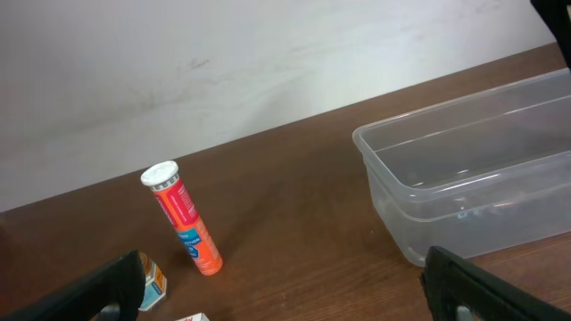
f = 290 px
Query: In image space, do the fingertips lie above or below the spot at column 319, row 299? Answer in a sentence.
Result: The fingertips appear above the spot at column 319, row 299 in the 2D image.
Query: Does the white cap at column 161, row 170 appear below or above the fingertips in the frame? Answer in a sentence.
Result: The white cap at column 161, row 170 appears above the fingertips in the frame.
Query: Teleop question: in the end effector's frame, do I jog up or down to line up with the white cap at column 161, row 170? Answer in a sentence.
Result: In the gripper frame, pointing straight at the white cap at column 161, row 170 requires the gripper to move down.
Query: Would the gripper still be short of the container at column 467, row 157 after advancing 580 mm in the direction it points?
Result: no
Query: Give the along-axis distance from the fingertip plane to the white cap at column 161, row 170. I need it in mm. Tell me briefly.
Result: 162 mm more.
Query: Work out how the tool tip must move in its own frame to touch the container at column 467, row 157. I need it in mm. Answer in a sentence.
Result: Move 218 mm right, 76 mm down and 243 mm forward.
